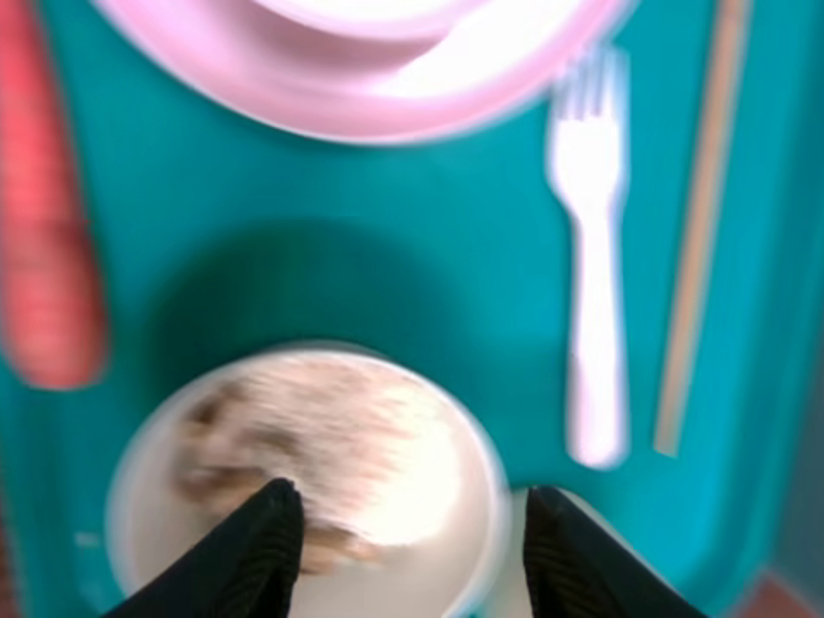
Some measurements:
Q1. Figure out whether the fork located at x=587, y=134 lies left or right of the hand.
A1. Relative to the gripper, the fork located at x=587, y=134 is on the right.

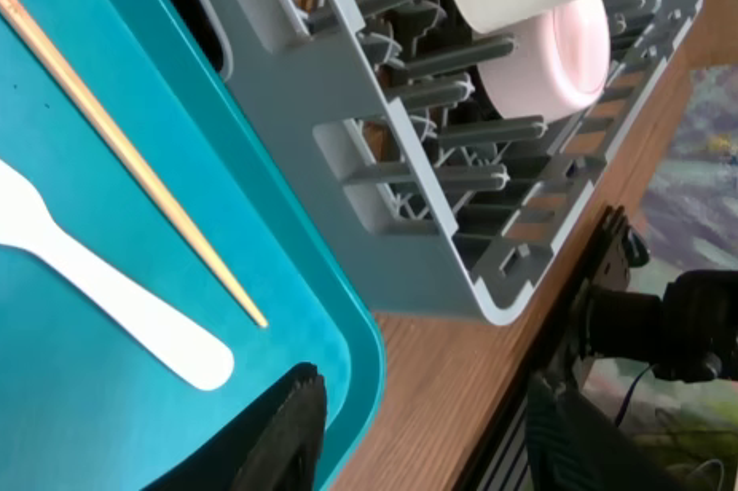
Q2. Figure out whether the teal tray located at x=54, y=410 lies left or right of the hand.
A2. Relative to the gripper, the teal tray located at x=54, y=410 is on the left.

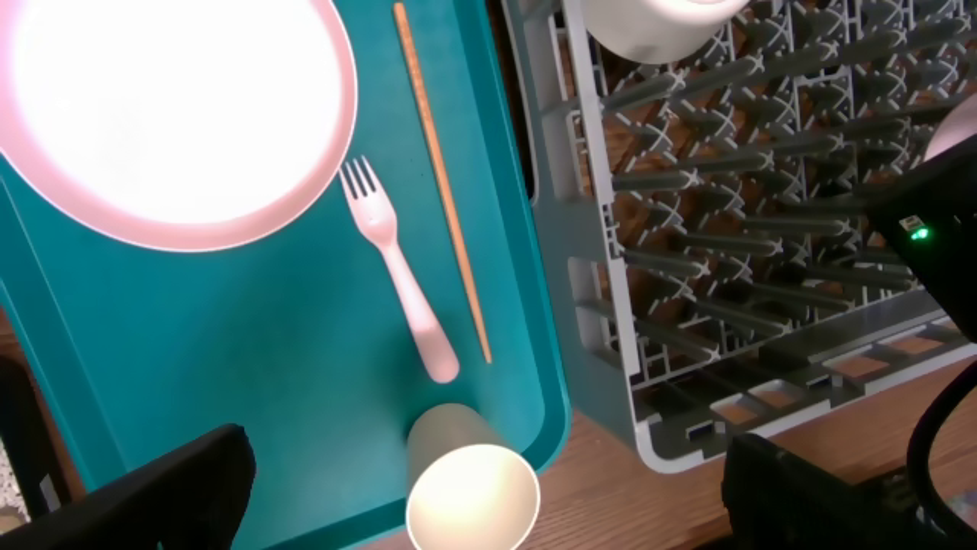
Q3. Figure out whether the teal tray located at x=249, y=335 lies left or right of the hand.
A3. Relative to the gripper, the teal tray located at x=249, y=335 is on the left.

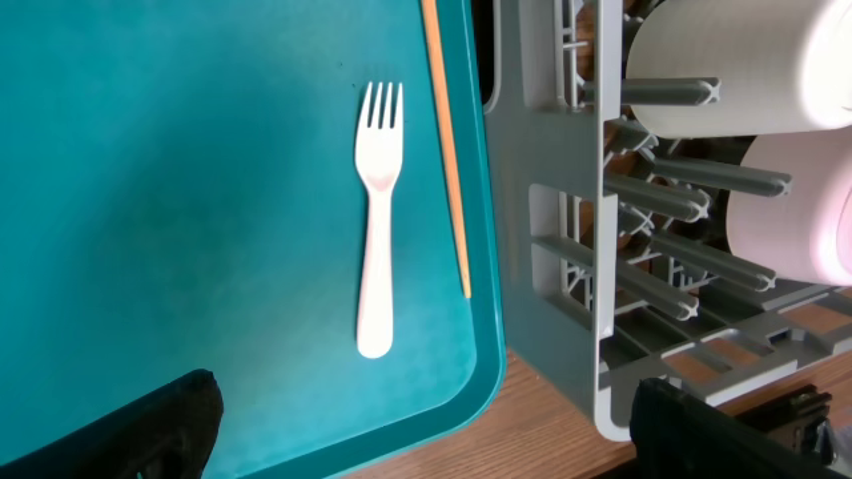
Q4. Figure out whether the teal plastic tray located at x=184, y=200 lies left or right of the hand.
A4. Relative to the gripper, the teal plastic tray located at x=184, y=200 is on the left.

